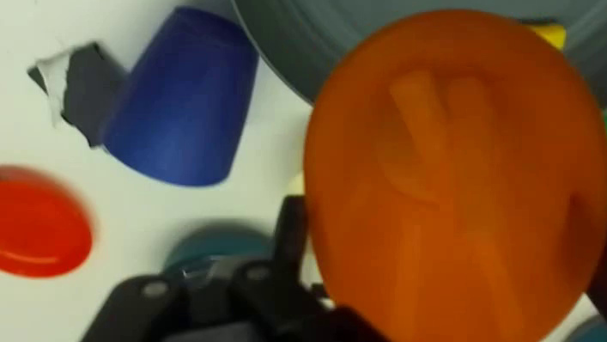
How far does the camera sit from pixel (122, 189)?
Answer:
About 449 millimetres.
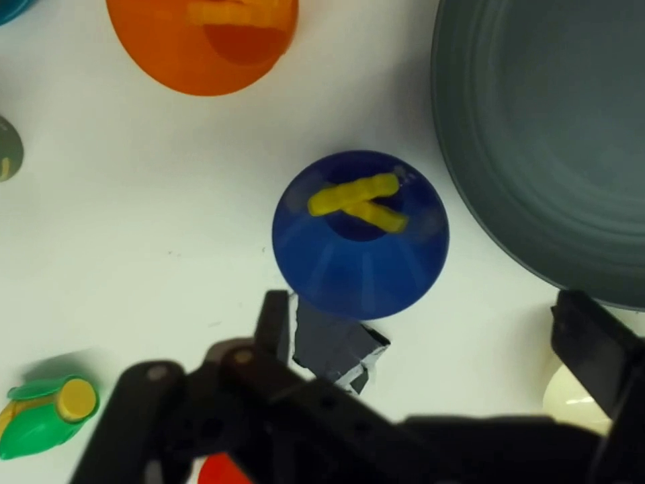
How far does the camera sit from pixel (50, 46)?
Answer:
About 283 millimetres.
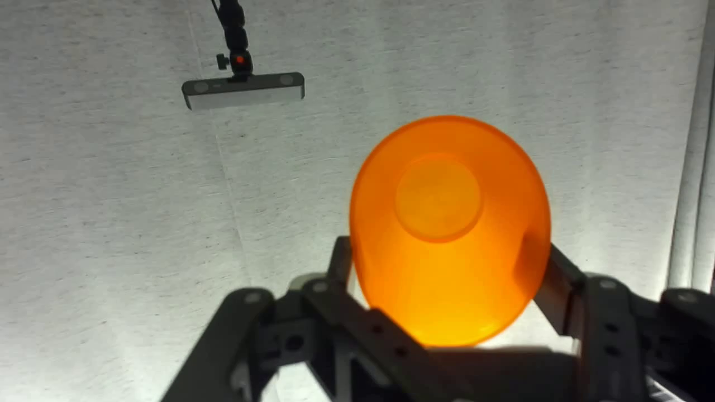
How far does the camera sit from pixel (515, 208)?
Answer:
About 149 millimetres.
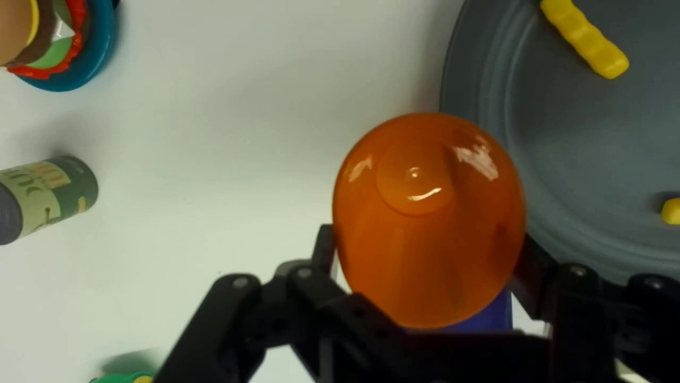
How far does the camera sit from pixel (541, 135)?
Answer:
About 224 millimetres.
